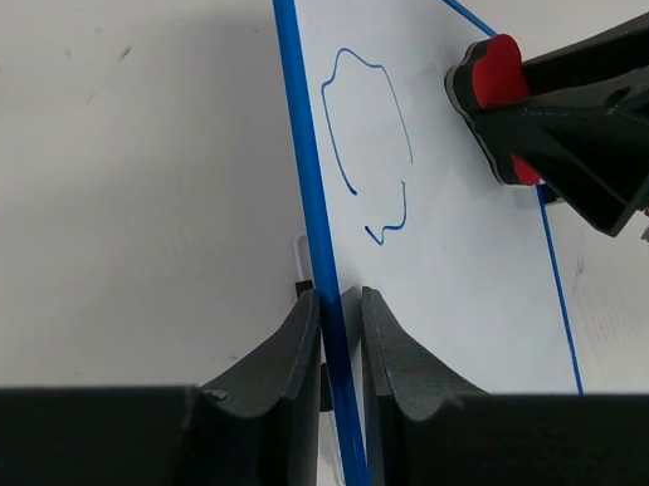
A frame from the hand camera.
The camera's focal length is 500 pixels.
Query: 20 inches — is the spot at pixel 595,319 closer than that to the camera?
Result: Yep
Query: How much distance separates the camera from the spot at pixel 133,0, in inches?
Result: 11
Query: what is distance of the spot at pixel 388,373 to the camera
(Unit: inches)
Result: 3
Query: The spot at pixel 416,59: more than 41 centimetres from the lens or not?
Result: Nope
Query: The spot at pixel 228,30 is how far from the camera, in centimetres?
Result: 29
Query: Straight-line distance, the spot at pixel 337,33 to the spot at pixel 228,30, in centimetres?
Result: 15
